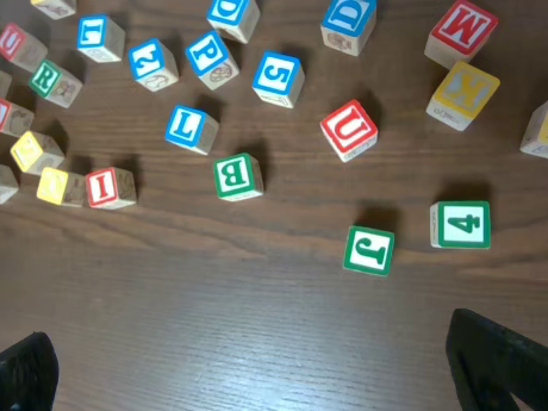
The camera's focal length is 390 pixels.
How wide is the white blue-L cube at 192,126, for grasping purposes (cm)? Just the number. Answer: 4.0
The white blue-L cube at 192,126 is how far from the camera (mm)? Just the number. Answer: 311
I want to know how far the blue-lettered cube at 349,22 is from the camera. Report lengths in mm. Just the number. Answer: 277
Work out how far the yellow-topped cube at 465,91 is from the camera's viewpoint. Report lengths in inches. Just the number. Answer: 9.9
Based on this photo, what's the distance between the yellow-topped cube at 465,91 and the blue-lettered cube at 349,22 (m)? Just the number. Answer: 0.093
